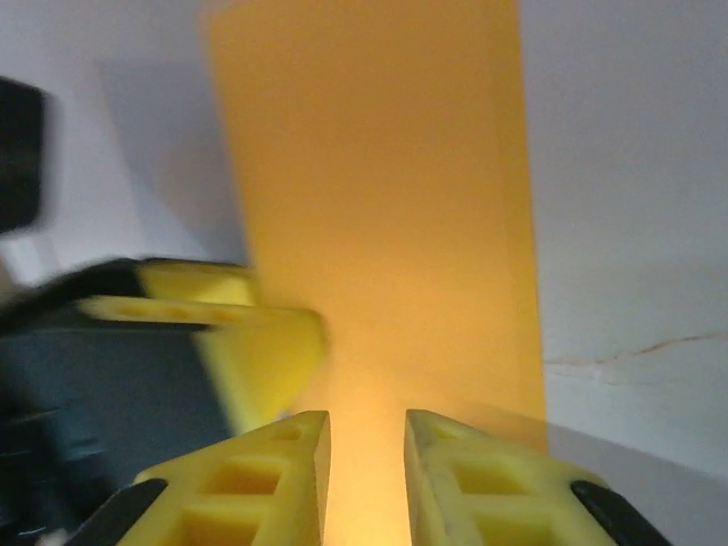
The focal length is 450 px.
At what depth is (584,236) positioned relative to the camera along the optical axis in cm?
9.1

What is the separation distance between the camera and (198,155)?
0.20 m

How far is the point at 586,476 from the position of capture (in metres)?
0.07

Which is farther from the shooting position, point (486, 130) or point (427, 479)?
point (486, 130)

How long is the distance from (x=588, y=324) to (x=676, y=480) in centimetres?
3.6

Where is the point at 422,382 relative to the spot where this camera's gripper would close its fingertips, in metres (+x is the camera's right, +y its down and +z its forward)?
(0.016, -0.002, 0.037)

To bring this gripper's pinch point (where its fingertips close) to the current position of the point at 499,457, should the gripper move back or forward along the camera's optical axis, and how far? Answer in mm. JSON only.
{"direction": "back", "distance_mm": 23}

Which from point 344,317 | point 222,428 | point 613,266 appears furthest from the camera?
point 344,317

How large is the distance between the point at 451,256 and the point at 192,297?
0.10m

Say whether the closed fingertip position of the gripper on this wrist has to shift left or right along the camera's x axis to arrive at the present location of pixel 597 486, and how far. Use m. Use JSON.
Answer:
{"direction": "right", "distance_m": 0.032}

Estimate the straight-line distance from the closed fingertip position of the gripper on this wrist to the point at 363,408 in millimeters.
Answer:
53

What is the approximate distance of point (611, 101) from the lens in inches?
3.17

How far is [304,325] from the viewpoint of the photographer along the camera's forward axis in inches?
5.29

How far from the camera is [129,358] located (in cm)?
10.5

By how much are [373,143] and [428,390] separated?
2.83 inches

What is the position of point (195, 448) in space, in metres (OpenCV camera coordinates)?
(-0.042, 0.045, 0.113)

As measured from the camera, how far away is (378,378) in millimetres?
138

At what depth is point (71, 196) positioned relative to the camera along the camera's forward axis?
0.42 meters

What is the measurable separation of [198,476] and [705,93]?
0.10m

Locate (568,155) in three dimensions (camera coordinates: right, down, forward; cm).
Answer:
(4.1, -2.4, 8.9)

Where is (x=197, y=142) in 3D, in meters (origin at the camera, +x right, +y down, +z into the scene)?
(-0.074, -0.059, 0.201)

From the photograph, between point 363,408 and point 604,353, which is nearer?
point 604,353

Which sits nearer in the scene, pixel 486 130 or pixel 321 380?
pixel 486 130

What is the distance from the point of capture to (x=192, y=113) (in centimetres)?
19.6

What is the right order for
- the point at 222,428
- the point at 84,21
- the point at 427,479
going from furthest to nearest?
1. the point at 84,21
2. the point at 222,428
3. the point at 427,479

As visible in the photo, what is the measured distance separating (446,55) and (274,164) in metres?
0.06

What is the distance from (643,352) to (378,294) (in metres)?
0.07
